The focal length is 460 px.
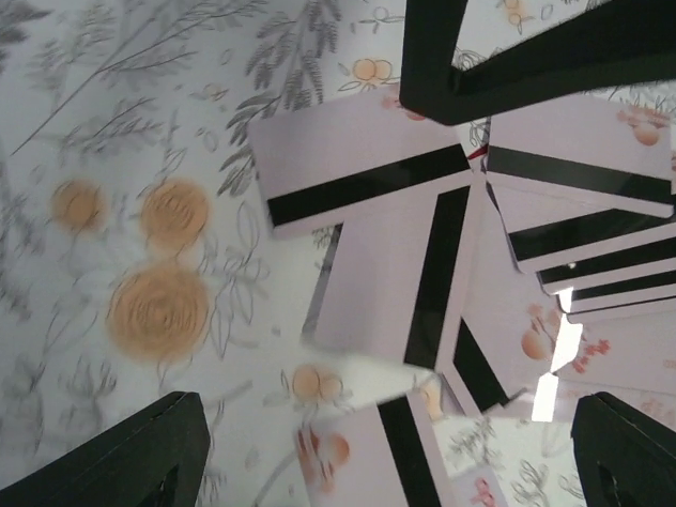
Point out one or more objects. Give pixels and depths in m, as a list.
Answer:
- credit cards [378,264]: 0.187 m

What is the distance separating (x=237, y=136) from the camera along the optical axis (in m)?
0.203

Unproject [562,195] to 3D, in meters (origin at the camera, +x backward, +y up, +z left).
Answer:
(-0.193, 0.025, -0.098)

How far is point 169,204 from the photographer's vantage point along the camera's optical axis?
19.9 cm

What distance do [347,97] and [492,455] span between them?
16.3 centimetres

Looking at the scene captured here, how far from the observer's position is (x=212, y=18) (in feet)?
0.695

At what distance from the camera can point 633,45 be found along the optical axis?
0.223 ft

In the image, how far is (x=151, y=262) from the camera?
19.6 centimetres

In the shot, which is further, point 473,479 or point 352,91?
point 352,91

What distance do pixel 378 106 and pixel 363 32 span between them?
0.125 feet

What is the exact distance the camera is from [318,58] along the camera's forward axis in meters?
0.209

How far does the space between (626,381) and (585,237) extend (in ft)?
0.207

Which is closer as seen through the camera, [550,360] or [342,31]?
[550,360]

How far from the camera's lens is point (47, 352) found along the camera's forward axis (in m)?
0.191

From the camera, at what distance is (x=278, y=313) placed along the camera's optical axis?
0.192m

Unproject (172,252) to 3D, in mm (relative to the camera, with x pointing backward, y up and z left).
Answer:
(-196, 0, 67)

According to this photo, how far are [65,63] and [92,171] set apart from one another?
1.98 inches
